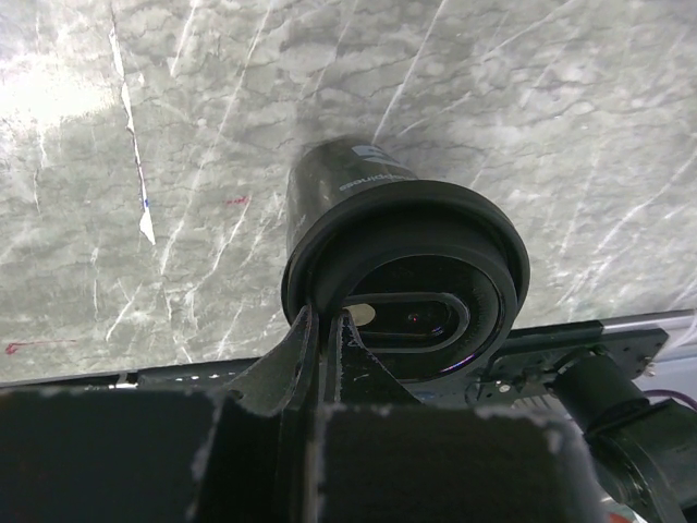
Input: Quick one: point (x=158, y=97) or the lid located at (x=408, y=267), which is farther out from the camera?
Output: Probably point (x=158, y=97).
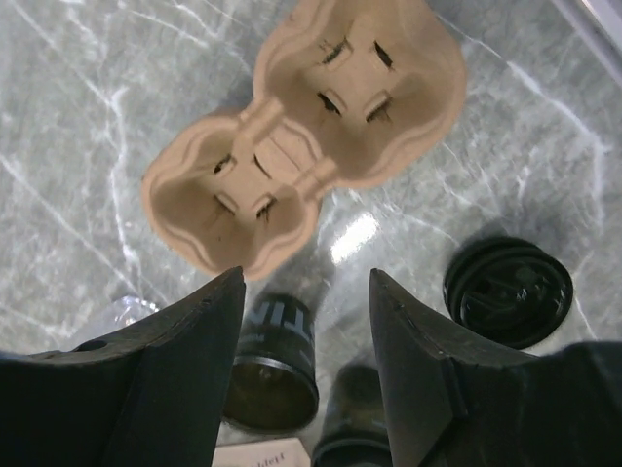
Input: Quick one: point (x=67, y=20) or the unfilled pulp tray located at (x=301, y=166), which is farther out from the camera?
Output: Probably point (x=67, y=20).
